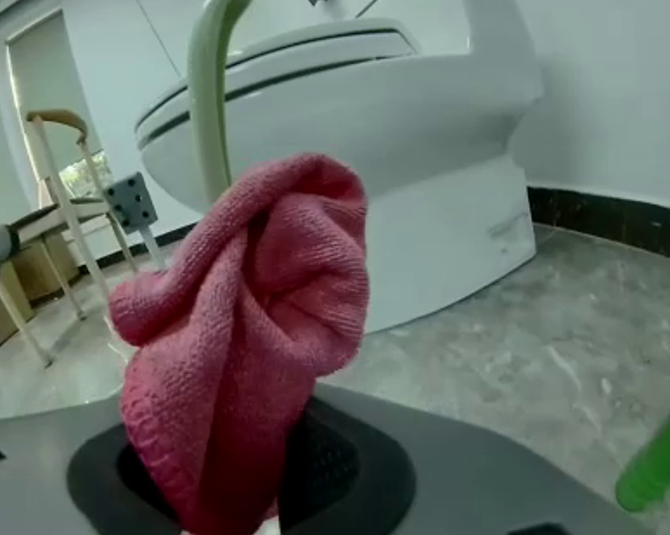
**Question:** What is the distance between the camera and pixel (291,70) (cm)?
**Answer:** about 25.0 centimetres

**Question:** Give me the range from the camera to pixel (291,28). Measure in cm.
**Answer:** about 124.7 centimetres

**Question:** Estimate the camera's range to pixel (269,139). Measure in cm.
**Answer:** about 29.0 centimetres

**Question:** What's the z-distance of pixel (77,70) from the camera (cm)?
**Answer:** about 108.0 centimetres

**Question:** How far away from the viewer does pixel (134,96) sit (cm)?
**Answer:** about 135.7 centimetres

**Question:** farther from camera: pixel (392,393) or pixel (90,328)?
**Answer:** pixel (90,328)

